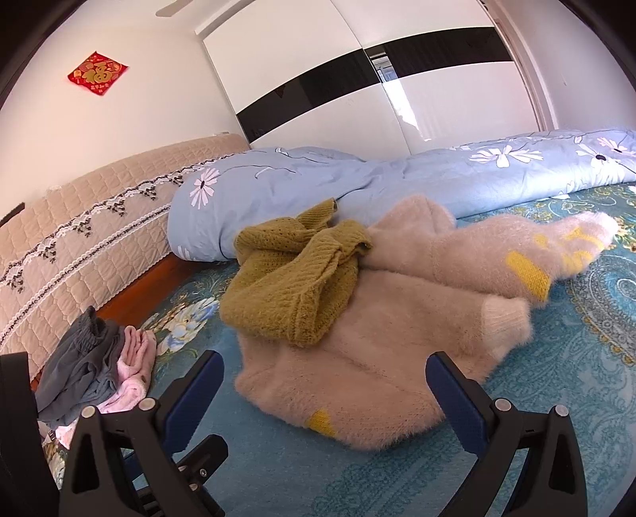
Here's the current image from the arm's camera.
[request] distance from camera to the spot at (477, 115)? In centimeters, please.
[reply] 107.7
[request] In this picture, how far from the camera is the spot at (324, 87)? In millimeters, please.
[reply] 1285
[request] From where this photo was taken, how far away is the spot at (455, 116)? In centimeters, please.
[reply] 114.3
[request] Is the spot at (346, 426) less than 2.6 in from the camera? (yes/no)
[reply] No.
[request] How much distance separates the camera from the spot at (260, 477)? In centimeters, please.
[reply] 14.9
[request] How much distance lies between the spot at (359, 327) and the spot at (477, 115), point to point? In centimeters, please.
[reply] 170.3
